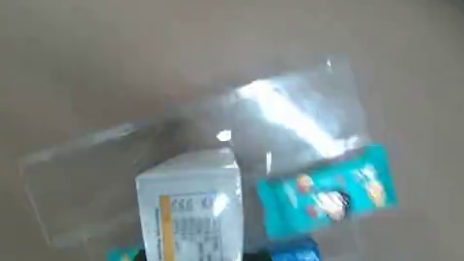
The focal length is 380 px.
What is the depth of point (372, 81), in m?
0.454
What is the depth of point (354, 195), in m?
0.341
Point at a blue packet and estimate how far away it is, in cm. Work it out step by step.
Position in the image: (302, 203)
Edge pixels: (265, 212), (389, 173)
Size in the image = √((389 - 265)² + (212 - 173)²) = 130 px
Real size ≈ 12.0 cm
Depth = focal length × real size / size in the image = 380 × 12.0 / 130 = 35.1 cm
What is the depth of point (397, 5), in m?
0.444
